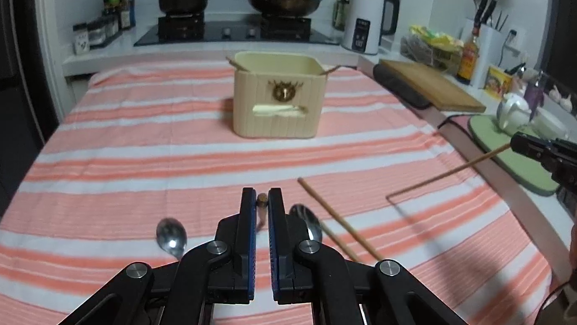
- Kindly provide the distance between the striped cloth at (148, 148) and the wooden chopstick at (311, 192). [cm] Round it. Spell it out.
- Twenty-eight centimetres.
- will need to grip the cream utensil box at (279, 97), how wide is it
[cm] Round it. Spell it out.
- Fifteen centimetres.
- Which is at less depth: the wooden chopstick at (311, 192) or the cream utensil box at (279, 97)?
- The wooden chopstick.
